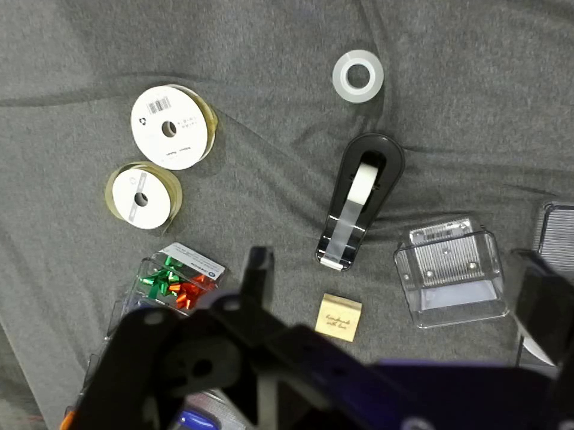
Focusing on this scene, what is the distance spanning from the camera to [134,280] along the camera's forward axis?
667 millimetres

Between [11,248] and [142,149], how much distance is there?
12.53 inches

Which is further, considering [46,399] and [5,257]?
[46,399]

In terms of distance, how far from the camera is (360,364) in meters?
0.087

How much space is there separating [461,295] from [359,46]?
306mm

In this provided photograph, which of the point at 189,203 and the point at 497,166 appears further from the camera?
the point at 189,203

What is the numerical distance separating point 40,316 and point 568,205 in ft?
2.587

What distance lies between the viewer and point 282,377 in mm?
89

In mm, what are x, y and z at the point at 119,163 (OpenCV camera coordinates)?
(-222, -68, 600)

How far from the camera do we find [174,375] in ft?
0.362

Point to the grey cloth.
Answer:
(264, 197)

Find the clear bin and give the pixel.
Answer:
(451, 279)

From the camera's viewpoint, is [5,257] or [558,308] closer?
[558,308]

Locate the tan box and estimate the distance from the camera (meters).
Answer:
(338, 318), 0.569 meters

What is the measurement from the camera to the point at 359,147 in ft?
1.458

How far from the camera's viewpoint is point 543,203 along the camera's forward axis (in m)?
0.473

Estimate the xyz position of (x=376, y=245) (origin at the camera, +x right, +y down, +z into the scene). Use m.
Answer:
(0.113, 0.038, 0.544)

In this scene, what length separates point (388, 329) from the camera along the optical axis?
1.918 feet

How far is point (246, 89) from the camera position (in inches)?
20.29

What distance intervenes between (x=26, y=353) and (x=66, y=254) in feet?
0.801
